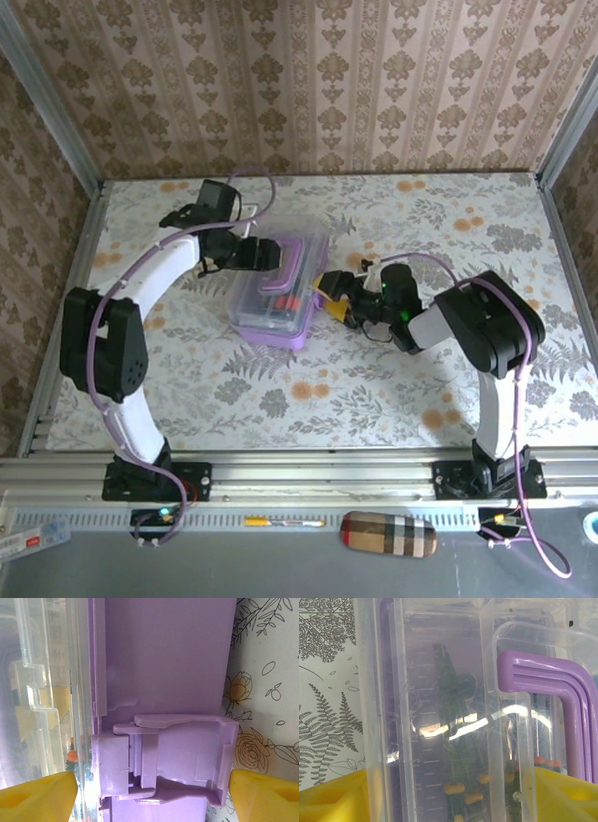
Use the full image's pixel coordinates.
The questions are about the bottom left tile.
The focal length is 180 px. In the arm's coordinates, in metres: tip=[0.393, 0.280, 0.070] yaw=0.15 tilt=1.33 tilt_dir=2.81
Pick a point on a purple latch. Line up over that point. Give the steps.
Purple latch: pixel (172, 756)
Going straight down, the gripper lands at: (153, 779)
Error right in the picture: about 0.004 m
Error up in the picture: about 0.012 m
Picture right, in the arm's axes = (cos(yaw), sin(yaw)) = (cos(0.15), sin(0.15)) = (0.989, 0.149)
Picture up, in the arm's axes = (-sin(yaw), cos(yaw)) = (-0.149, 0.989)
Move = error right * picture right + error up * picture up = 0.004 * (0.989, 0.149) + 0.012 * (-0.149, 0.989) = (0.002, 0.012) m
New position = tip + move = (0.393, 0.280) + (0.002, 0.012) = (0.395, 0.292) m
Distance to move = sqrt(0.002^2 + 0.012^2) = 0.012 m
Lined up to begin with (within 0.02 m)? 0.012 < 0.02, so yes
